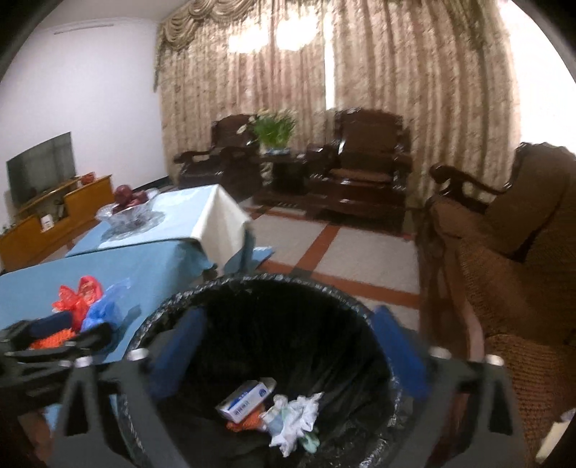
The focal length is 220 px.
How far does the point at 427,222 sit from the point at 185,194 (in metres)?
1.32

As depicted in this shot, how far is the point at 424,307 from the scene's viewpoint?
2.650ft

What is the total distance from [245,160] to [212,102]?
132.5 cm

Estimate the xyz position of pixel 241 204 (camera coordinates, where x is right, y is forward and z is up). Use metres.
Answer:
(-0.499, 2.279, 0.429)

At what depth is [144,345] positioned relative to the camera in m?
0.22

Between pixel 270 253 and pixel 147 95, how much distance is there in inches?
149.33

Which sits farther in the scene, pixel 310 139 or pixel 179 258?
pixel 310 139

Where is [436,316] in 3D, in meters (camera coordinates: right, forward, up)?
(0.530, 0.631, -0.256)

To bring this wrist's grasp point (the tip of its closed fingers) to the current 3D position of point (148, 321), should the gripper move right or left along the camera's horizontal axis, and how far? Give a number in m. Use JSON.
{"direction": "left", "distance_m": 0.198}

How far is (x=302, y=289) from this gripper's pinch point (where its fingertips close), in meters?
0.20

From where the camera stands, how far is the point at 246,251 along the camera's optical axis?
113.7 cm

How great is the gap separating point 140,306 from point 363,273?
112.0 centimetres

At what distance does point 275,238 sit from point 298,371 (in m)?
1.27

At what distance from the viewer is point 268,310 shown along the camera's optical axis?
1.137 ft

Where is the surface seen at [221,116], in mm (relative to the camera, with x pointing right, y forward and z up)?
(-938, 2604, 1787)

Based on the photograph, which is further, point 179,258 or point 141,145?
point 141,145

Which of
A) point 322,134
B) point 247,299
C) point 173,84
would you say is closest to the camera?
point 247,299

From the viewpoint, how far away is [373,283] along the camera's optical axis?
111.4 centimetres

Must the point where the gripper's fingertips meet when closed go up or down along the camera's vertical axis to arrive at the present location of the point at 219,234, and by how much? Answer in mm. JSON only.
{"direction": "up", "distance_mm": 77}

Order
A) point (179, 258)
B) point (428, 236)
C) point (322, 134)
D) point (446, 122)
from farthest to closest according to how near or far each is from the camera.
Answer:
point (322, 134)
point (446, 122)
point (428, 236)
point (179, 258)

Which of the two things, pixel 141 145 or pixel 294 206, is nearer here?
pixel 294 206

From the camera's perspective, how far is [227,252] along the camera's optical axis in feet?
3.09

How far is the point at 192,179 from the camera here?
2.17 m

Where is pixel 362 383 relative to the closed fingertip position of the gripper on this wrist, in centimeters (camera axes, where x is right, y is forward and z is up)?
(9.8, 11.4, -14.9)

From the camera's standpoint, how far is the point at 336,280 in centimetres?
115.5

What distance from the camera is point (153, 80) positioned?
2.58 meters

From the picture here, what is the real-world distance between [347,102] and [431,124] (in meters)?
0.92
